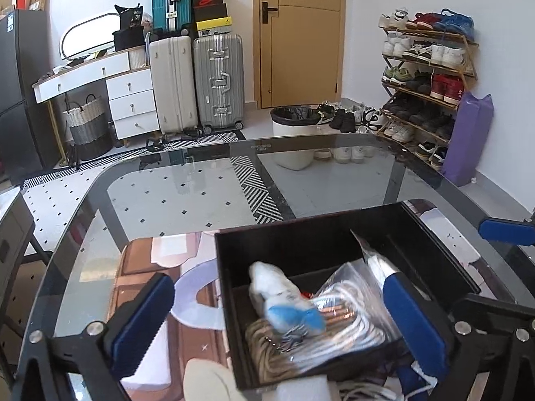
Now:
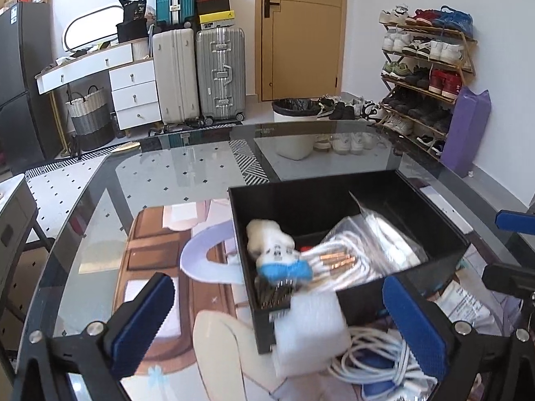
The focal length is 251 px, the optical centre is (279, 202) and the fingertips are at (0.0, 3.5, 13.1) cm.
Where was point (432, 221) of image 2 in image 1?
[437, 259]
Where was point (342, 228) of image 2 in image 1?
[341, 276]
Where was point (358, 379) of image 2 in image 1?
out of view
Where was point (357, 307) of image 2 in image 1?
[353, 366]
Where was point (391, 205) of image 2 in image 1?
[395, 240]
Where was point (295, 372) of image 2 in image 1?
out of view
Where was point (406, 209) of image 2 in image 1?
[410, 245]
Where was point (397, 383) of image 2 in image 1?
out of view
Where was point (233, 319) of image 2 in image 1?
[224, 369]
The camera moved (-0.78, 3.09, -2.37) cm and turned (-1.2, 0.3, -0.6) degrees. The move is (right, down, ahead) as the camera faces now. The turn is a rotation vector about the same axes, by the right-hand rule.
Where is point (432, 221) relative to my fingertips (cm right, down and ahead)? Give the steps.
Match in image 1: (437, 259)
Lens distortion: too large to triangulate
Depth ~ 19.6 cm
Right of the camera ~ 13.8 cm
Down from the camera ~ 1.7 cm
From the fingertips = (right, down, depth) - fingertips = (13.8, 1.7, 19.6) - (0.0, 3.5, 13.1) = (13.8, -1.8, 6.5) cm
Between the fingers? no
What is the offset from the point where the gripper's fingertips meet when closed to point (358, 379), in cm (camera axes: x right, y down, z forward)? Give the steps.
Match in image 1: out of view, so can't triangulate
Depth ~ 13.8 cm
Right of the camera ~ 5.5 cm
Down from the camera ~ 12.5 cm
From the fingertips = (right, down, depth) - fingertips = (5.5, 12.5, 13.8) - (0.0, 3.5, 13.1) = (5.5, 9.0, 0.7) cm
Between the fingers? no
